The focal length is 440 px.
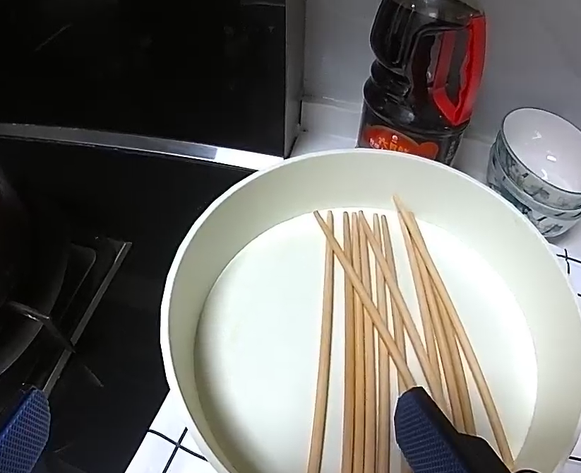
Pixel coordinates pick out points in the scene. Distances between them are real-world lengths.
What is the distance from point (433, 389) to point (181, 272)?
0.19 metres

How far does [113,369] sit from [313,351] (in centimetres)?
15.0

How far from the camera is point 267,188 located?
331 mm

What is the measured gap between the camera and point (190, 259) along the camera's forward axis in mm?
279

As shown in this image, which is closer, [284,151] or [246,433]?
[246,433]

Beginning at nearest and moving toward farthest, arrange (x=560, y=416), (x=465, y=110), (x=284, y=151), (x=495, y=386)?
(x=560, y=416), (x=495, y=386), (x=465, y=110), (x=284, y=151)

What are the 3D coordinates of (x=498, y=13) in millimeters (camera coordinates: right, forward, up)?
(209, 347, 215)

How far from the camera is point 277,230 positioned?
0.36 m

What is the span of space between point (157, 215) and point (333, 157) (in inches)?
6.96

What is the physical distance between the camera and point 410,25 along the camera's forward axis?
294 mm

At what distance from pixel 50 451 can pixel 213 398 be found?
5.11 inches

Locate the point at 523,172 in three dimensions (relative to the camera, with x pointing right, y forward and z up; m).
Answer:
(0.209, 0.344, 0.058)

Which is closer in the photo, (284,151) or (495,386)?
(495,386)

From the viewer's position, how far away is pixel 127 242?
377 mm

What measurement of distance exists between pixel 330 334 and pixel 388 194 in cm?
13.6

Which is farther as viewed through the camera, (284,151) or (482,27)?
(284,151)

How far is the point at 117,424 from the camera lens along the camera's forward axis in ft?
0.88

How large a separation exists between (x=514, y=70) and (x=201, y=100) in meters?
0.33

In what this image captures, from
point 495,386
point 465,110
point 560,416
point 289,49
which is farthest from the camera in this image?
point 289,49

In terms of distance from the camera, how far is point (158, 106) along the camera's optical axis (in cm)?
42.8

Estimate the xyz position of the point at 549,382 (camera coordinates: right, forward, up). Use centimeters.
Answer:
(19.6, 26.6, -10.0)

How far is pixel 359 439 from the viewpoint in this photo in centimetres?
25.2

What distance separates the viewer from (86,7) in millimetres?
349
